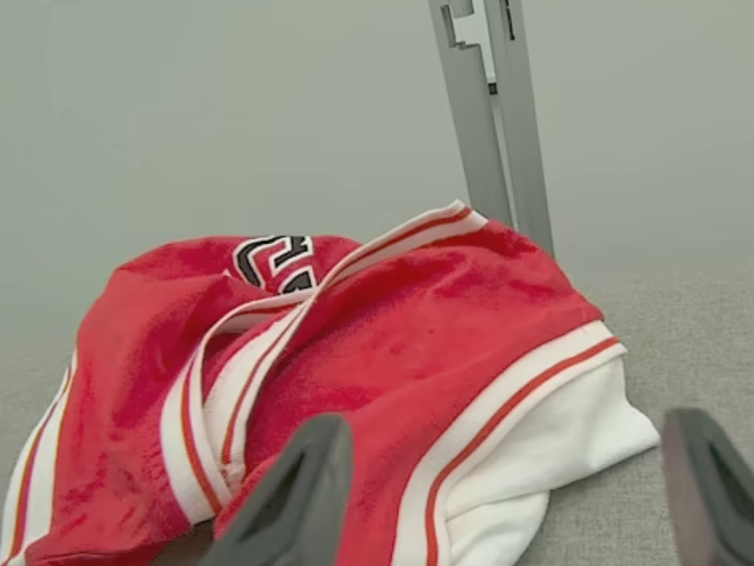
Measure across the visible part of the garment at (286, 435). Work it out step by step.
True size ≈ 23.4 cm
Opposite edges: (11, 474), (625, 389)
Size in pixels = √((625 − 11)² + (474 − 389)²) = 620 px
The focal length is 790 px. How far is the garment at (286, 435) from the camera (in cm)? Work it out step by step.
Depth = focal length × true size ÷ size in pixels = 790 × 23.4 ÷ 620 = 29.8 cm
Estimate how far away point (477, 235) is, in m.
0.33
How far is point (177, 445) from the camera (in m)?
0.28
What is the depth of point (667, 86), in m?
0.68
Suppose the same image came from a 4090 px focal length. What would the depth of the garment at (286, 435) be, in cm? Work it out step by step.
Depth = focal length × true size ÷ size in pixels = 4090 × 23.4 ÷ 620 = 154.4 cm
